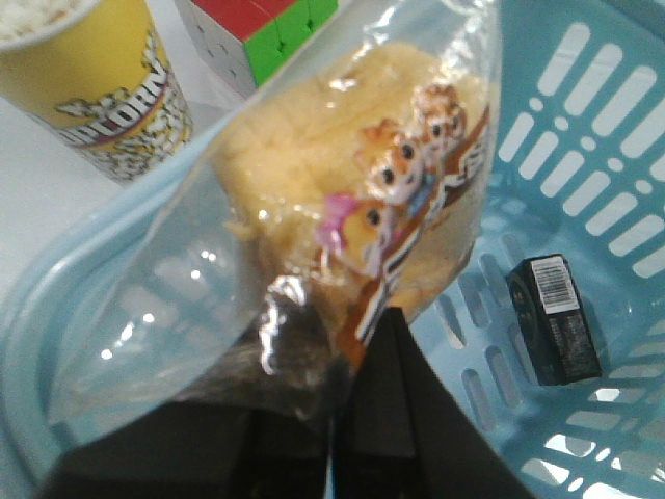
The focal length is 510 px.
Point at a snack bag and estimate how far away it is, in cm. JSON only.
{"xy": [336, 194], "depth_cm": 9.7}
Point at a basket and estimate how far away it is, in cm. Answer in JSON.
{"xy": [578, 182], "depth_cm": 32.1}
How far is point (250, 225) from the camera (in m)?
0.104
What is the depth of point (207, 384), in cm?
8.6
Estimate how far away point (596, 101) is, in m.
0.273
